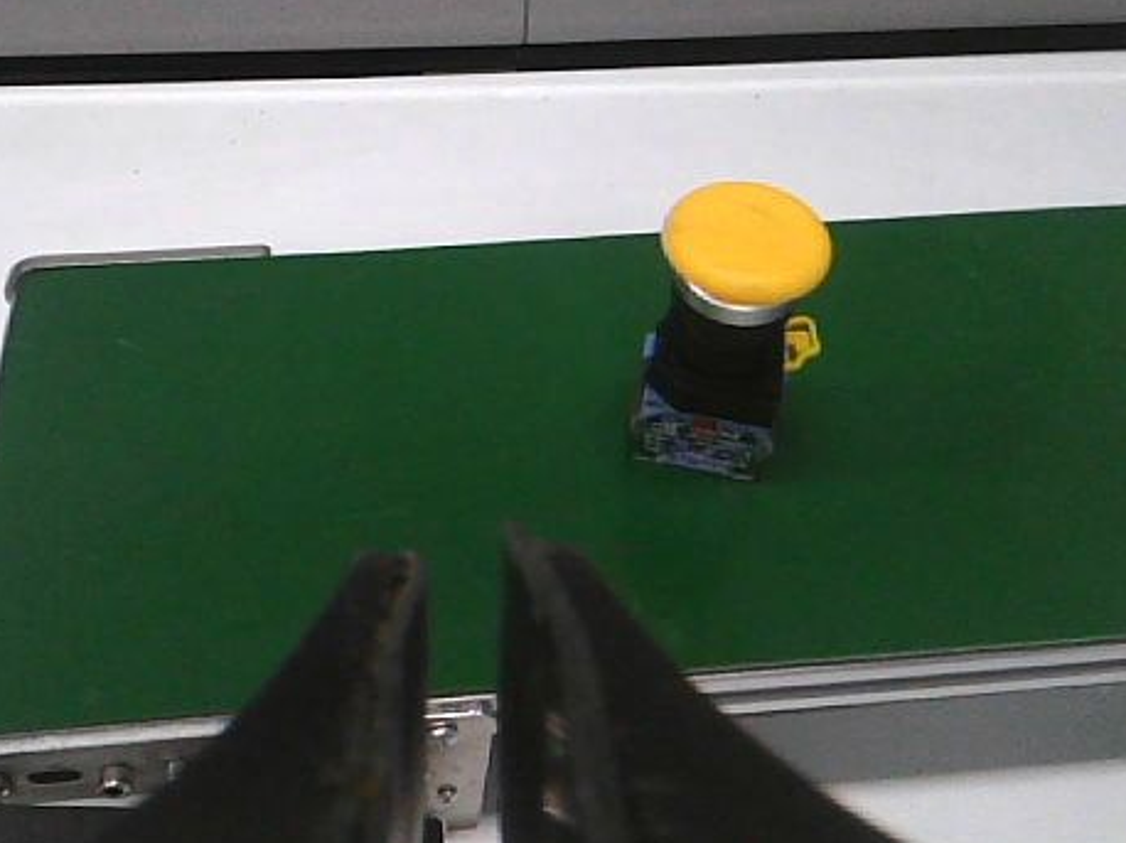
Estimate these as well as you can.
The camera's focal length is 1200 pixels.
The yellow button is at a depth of 27.9 cm.
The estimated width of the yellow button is 3.8 cm.
